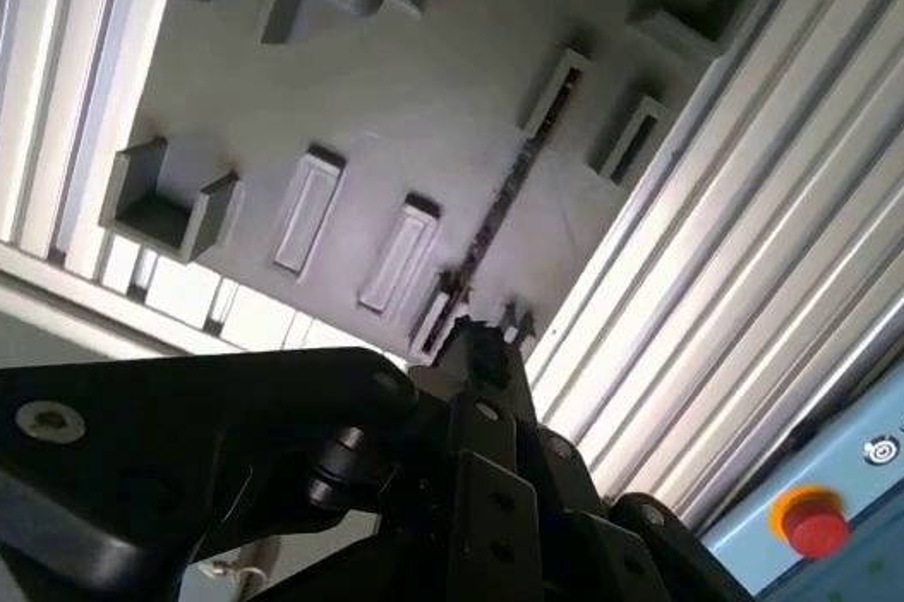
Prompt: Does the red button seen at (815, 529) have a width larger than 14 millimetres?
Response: Yes.

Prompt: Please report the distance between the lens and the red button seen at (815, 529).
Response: 13.3 inches.

